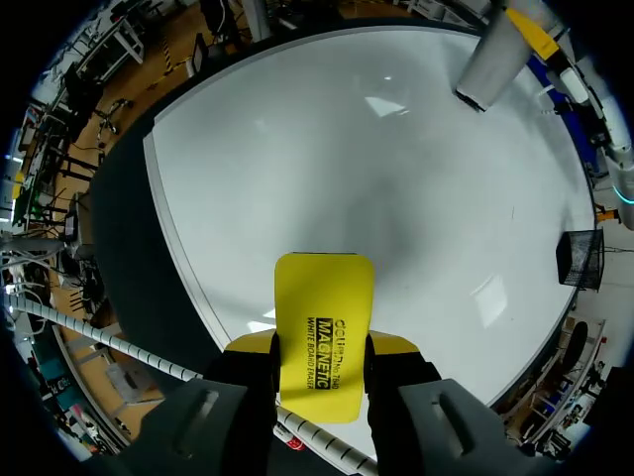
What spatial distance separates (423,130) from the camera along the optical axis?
168 millimetres

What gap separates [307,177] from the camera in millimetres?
166

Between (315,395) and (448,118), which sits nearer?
(315,395)

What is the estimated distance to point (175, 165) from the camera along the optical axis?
16.4 cm

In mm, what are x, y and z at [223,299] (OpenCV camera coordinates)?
(-86, 50, 163)

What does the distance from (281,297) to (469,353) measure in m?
0.22

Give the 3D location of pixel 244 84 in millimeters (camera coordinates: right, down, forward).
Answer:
(-84, -170, 166)

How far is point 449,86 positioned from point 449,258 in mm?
214

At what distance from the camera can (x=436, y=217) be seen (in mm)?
167

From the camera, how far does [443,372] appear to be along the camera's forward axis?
0.543ft

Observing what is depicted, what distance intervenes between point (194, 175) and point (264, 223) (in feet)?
0.29

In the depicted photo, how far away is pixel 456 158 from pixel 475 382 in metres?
0.27

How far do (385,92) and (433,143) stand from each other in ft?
0.24

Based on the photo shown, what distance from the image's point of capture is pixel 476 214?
168 mm

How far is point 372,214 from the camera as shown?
16.6 centimetres

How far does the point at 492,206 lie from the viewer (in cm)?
16.8

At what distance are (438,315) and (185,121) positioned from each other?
0.33 meters

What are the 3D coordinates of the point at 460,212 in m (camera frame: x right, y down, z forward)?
(0.132, -0.029, 0.168)

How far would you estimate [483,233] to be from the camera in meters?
0.17

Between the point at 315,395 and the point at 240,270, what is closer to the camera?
the point at 315,395
